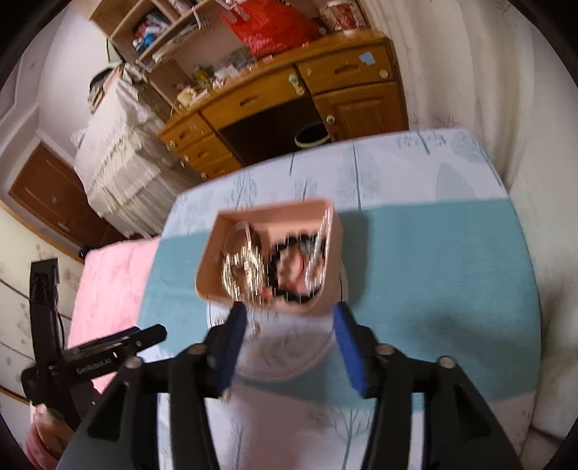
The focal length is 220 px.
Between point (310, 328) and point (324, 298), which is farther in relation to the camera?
point (310, 328)

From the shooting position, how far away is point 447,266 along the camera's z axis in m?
0.19

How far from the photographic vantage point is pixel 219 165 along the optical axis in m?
1.14

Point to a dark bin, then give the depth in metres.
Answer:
(313, 137), 1.122 metres

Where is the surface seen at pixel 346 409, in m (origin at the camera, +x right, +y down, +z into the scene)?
(0.055, 0.156, 0.170)

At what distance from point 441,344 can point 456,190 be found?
7.19 inches

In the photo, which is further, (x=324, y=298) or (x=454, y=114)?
(x=454, y=114)

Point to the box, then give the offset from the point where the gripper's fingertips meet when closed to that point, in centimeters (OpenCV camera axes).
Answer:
[231,246], offset (-8.8, -4.1, 19.2)

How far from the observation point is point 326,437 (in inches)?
6.36

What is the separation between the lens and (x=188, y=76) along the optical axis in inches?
39.88

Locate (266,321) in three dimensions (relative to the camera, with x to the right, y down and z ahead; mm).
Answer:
(-28, 87, 254)

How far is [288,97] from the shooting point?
721mm

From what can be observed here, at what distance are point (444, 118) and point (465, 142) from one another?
0.23 meters

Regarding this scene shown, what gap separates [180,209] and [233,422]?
0.46m

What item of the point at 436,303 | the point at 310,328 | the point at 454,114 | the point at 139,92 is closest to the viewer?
the point at 436,303

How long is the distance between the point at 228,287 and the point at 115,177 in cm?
154.6

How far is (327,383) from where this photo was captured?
0.19 m

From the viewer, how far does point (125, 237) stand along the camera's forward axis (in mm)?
2196

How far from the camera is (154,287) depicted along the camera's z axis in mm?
396
